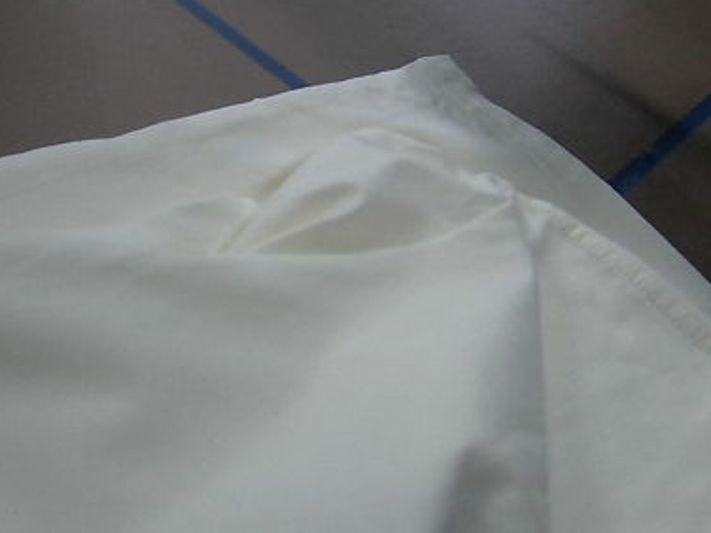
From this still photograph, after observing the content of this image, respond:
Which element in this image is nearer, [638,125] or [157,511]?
[157,511]

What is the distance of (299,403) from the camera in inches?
9.00

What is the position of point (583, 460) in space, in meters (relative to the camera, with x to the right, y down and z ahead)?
(0.070, 0.059, 0.271)

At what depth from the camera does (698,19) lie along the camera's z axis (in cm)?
58.9

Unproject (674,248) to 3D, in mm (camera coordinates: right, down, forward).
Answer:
(138, -8, 387)

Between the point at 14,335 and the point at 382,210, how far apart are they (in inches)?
5.08

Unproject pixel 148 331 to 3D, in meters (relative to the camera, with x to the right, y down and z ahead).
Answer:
(-0.057, 0.018, 0.239)

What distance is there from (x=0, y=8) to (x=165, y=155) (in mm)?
112

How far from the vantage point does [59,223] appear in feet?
0.874

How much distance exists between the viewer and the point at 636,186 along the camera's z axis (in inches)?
16.25

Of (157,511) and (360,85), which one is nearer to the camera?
(157,511)

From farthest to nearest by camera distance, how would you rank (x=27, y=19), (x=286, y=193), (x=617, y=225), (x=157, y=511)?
(x=617, y=225), (x=27, y=19), (x=286, y=193), (x=157, y=511)

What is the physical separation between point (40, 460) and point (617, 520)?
0.162 metres

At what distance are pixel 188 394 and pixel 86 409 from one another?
26 mm

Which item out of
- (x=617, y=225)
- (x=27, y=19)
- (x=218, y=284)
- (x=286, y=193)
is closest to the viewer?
(x=218, y=284)

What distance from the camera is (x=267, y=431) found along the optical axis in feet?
0.727

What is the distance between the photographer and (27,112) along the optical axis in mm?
313

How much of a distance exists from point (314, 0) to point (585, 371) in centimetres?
23.8

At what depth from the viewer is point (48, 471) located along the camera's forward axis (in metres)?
0.208

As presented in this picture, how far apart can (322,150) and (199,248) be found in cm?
8.3

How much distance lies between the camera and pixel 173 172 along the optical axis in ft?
0.985

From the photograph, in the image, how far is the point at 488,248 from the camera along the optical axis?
29.6 centimetres

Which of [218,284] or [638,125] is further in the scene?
[638,125]
